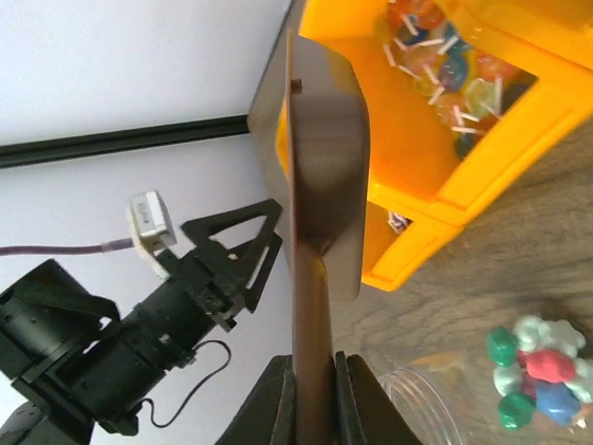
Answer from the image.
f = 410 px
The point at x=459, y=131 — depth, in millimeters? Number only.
273
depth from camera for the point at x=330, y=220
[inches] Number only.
4.8
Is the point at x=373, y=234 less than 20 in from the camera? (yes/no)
Yes
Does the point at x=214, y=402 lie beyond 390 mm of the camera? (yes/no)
Yes
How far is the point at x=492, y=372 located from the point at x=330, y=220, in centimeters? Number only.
19.0
